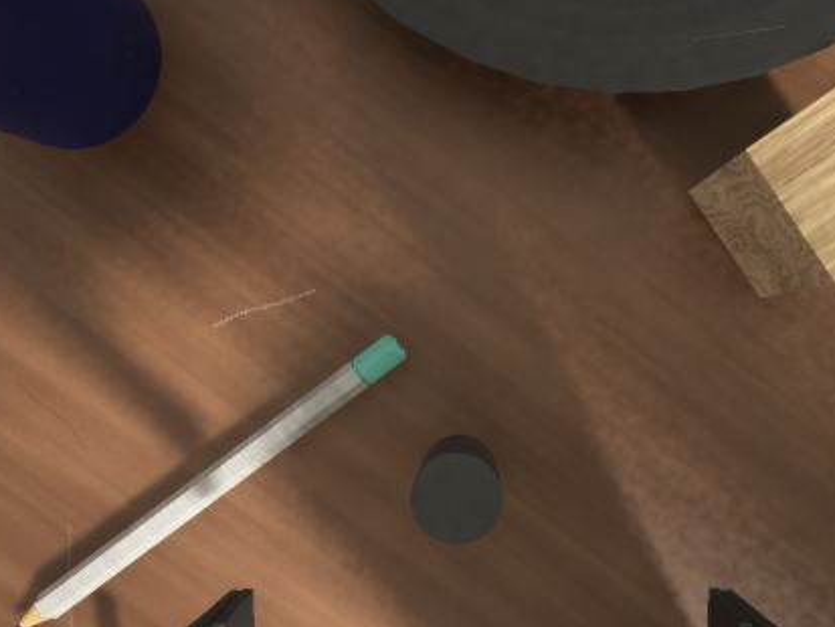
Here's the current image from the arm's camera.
How far apart sideways are the gripper tips and the pencil, and in what direction? Measure in inches. -> 2.6 inches left
I need the distance from the fingertips to the block. Measure in inches. -> Approximately 4.5 inches
Compute the lateral displacement of the cap from the center of the fingertips. Measure in inches. -> 0.2 inches left
How far does the TCP still need to travel forward to reach the level of the cap? Measure in inches. -> Approximately 0.3 inches
Operator question: is point (793, 45) to the gripper's left in this view? True or false? -> False
quick check: point (35, 154) left or right of the tool tip -> Left
